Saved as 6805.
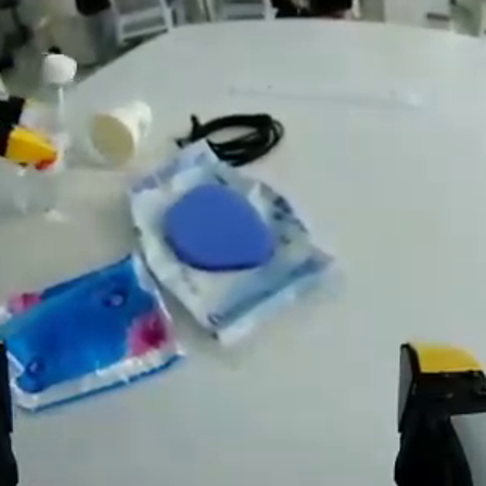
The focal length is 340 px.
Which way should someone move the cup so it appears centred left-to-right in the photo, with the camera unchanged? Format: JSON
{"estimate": "right"}

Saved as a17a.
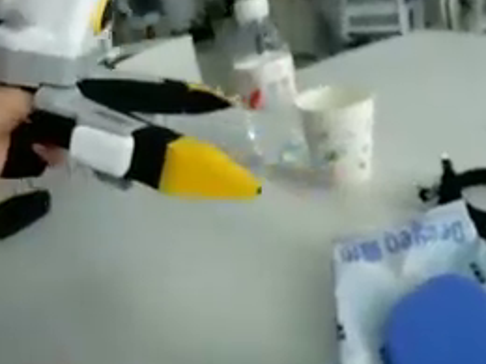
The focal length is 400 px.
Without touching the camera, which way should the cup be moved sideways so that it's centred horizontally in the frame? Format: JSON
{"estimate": "left"}

